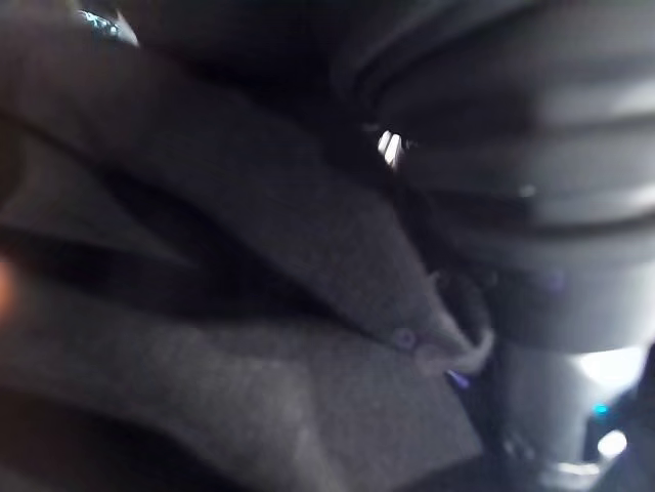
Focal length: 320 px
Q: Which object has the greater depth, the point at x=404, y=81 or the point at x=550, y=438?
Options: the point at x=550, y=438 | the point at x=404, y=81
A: the point at x=550, y=438
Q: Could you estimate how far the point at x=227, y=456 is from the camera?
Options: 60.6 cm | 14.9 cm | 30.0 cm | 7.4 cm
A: 7.4 cm
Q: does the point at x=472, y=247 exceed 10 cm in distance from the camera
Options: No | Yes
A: No
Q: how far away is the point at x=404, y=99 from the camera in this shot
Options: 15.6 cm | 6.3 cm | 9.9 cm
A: 6.3 cm
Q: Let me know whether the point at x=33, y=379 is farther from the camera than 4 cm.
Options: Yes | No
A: Yes
